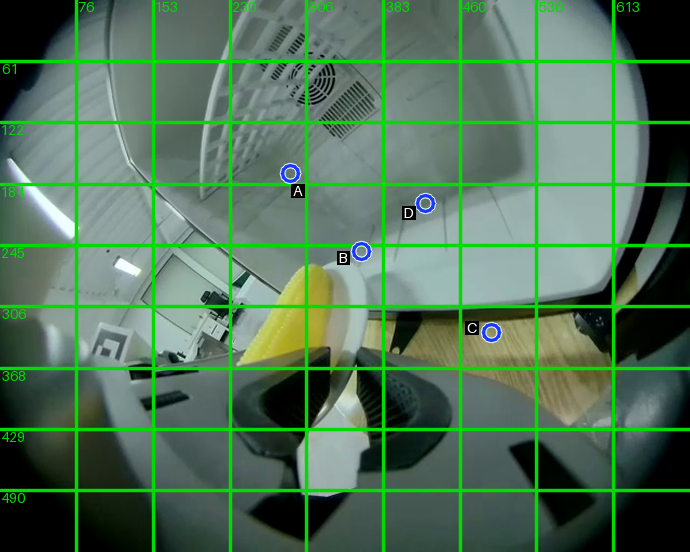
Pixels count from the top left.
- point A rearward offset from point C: 7 inches.
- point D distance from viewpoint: 9 inches.
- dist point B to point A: 9 inches.
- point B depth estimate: 11 inches.
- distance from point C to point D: 8 inches.
